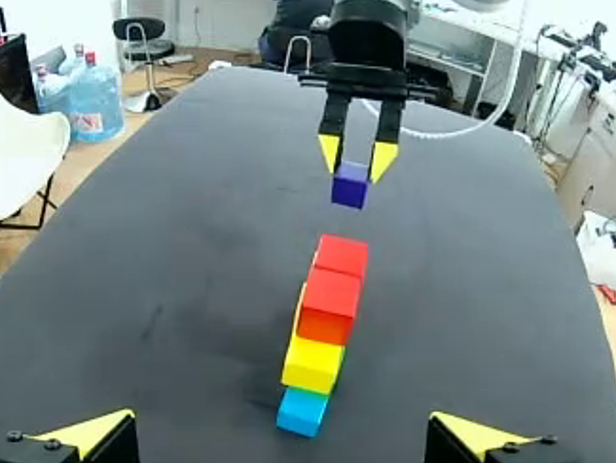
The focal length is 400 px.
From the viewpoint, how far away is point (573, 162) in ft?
6.336

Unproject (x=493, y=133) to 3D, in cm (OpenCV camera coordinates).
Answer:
(38.3, -20.7, 74.6)

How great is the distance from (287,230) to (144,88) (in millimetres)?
2560

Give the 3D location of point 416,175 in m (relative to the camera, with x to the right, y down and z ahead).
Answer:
(0.156, -0.082, 0.560)

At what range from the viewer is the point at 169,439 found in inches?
9.79

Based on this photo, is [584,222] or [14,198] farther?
[584,222]

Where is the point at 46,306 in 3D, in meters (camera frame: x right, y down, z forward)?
(-0.245, 0.065, 0.312)

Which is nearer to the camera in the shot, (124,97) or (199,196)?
(199,196)

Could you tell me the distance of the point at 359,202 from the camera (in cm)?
35.9

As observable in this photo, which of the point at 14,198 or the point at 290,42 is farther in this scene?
the point at 290,42

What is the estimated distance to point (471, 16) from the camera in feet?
7.396

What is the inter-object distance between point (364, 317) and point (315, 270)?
0.479ft

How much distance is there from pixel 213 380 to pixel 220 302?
79 millimetres

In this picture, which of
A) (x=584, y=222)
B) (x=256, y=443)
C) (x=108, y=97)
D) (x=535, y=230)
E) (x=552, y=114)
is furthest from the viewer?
(x=552, y=114)

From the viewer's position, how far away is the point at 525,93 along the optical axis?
8.381 feet

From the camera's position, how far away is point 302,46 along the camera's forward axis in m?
1.847

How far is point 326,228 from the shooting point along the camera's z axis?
44.4 cm

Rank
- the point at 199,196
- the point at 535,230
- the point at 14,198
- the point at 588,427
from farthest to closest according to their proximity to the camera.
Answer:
the point at 14,198, the point at 535,230, the point at 199,196, the point at 588,427

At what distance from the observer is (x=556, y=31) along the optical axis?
1.955m

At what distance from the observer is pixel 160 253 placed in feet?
1.256

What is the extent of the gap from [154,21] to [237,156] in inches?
70.76

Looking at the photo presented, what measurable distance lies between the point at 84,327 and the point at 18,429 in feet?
0.366

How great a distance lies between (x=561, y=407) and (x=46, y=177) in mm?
1380
